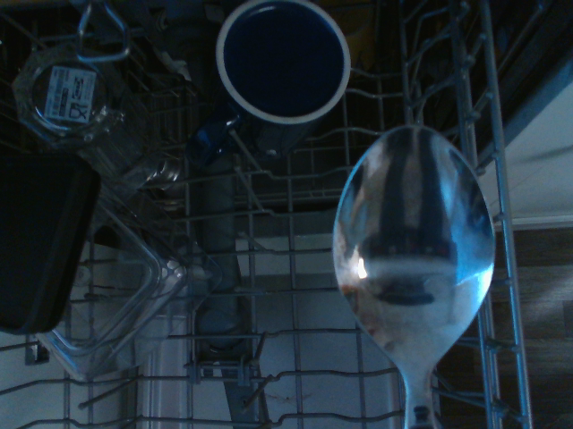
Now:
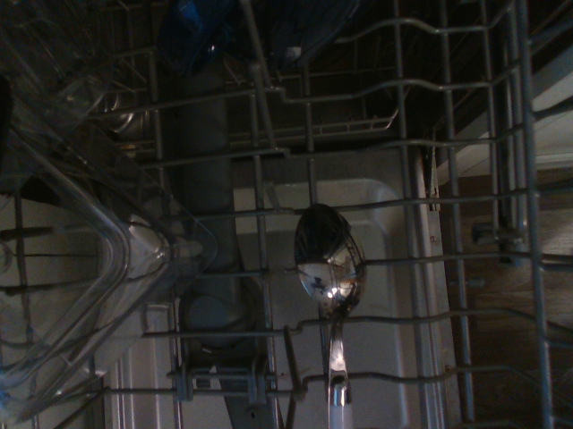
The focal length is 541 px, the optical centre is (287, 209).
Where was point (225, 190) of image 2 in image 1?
[230, 237]
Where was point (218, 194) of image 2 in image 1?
[224, 239]
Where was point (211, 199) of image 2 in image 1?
[220, 243]
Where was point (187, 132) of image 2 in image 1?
[206, 198]
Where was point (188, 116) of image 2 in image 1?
[207, 187]
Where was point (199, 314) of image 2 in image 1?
[208, 321]
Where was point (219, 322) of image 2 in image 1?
[222, 327]
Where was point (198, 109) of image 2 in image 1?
[214, 183]
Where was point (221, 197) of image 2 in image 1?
[227, 242]
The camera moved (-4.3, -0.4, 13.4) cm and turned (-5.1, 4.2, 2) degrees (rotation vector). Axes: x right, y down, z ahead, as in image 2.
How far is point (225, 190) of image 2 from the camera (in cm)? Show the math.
Same point in image 1: (230, 237)
Lens distortion: small
Without the rotation = (230, 237) rotated by (5.1, -4.2, -2) degrees = (190, 192)
Parallax in x = 190 - 225 = -35 px
Pixels from centre = 190 - 287 = -97 px
Depth = (focal length * move right - pixels from centre * move ahead) / parallax = (541 * (-4.3) - (-97) * 13.4) / (-35) = (-2326.3 - (-1299.8)) / (-35) = -1026.5 / (-35) = 29.3 cm
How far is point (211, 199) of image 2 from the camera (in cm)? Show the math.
Same point in image 1: (220, 243)
Lens distortion: small
Without the rotation = (220, 243) rotated by (5.1, -4.2, -2) degrees = (180, 198)
Parallax in x = 180 - 211 = -31 px
Pixels from centre = 180 - 287 = -107 px
Depth = (focal length * move right - pixels from centre * move ahead) / parallax = (541 * (-4.3) - (-107) * 13.4) / (-31) = (-2326.3 - (-1433.8)) / (-31) = -892.5 / (-31) = 28.8 cm
